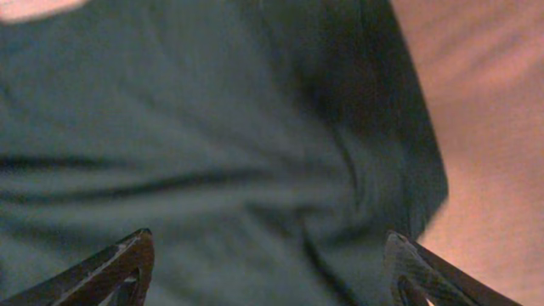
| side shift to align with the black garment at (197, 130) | 6 cm to the left |
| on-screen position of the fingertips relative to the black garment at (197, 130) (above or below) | below |
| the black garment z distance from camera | 24 cm |
